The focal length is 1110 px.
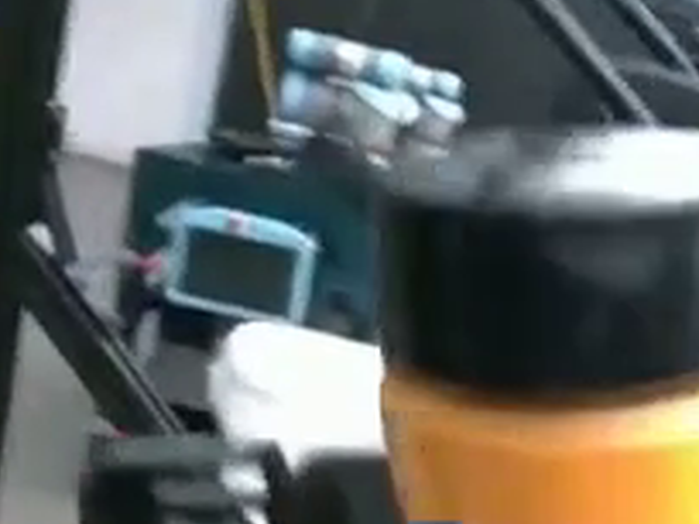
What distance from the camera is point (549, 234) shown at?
0.122 metres

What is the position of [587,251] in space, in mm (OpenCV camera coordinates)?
(26, -1, 121)

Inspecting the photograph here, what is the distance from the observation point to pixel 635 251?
0.121 meters

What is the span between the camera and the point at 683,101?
10.53 inches

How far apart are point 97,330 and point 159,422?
0.170 feet

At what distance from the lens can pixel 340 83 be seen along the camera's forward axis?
2640 mm

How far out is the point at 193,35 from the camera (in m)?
4.559

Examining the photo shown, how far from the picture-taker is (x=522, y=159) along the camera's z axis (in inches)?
5.31

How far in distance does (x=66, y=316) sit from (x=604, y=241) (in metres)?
0.476

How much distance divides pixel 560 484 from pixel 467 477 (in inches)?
0.43

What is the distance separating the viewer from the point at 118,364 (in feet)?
1.868

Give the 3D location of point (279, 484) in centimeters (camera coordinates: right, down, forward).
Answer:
(-1.2, 4.2, 21.6)

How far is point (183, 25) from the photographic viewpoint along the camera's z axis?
4.569m

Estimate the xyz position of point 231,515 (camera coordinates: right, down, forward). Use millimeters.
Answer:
(-22, 49, 221)

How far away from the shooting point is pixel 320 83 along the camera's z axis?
266.3 centimetres
